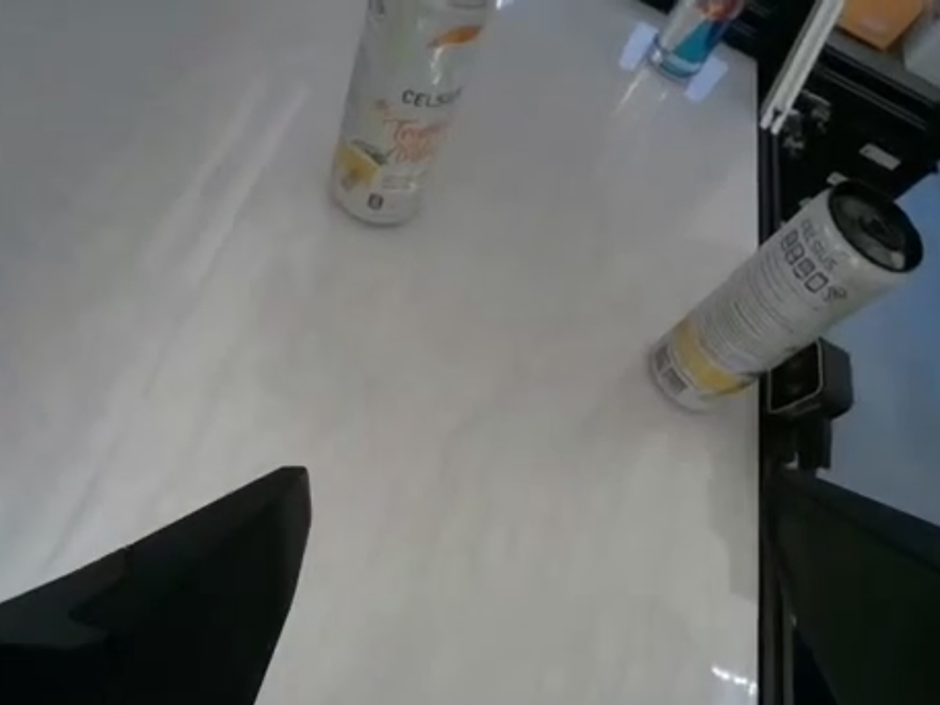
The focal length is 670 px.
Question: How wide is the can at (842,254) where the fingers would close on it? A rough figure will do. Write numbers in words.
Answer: Two inches

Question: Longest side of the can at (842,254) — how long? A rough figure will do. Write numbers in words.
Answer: Six inches

